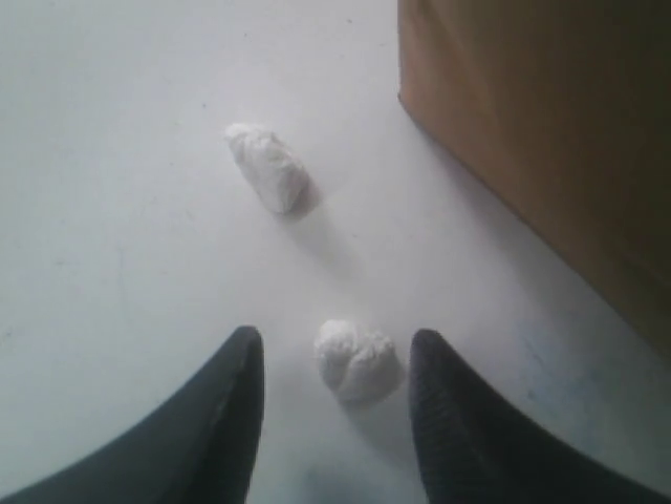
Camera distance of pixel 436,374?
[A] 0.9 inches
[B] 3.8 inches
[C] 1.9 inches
B

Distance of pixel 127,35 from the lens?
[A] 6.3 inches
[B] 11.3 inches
A

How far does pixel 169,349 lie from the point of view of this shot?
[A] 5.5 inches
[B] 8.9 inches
A

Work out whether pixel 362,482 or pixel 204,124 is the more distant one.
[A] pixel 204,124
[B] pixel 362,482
A

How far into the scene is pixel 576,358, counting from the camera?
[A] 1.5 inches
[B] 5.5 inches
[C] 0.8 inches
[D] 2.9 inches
B

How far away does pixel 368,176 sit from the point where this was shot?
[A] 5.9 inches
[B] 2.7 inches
A

